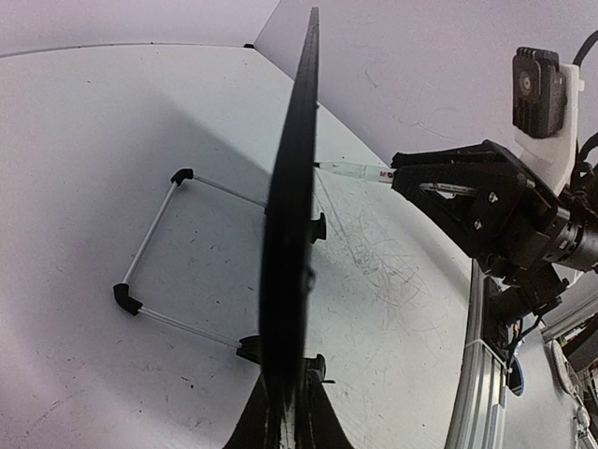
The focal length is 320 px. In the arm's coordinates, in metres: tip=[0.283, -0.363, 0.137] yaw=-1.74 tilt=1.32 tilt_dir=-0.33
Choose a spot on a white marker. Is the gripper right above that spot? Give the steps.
White marker: at (375, 173)
Where the gripper would land: (186, 427)
Gap right in the picture ≈ 0.047 m
Gap up in the picture ≈ 0.125 m
Picture right, in the arm's axes = (cos(yaw), sin(yaw)) = (cos(-1.74), sin(-1.74)) = (-0.168, -0.986)
Picture up, in the arm's axes = (-sin(yaw), cos(yaw)) = (0.986, -0.168)
Move = gap right * picture right + gap up * picture up = 0.047 * (-0.168, -0.986) + 0.125 * (0.986, -0.168) = (0.115, -0.067) m
New position = tip + move = (0.283, -0.363) + (0.115, -0.067) = (0.398, -0.430) m
Length of the move = sqrt(0.115^2 + (-0.067)^2) = 0.133 m
Lined up (within 0.02 m)? 0.133 >= 0.02, so no
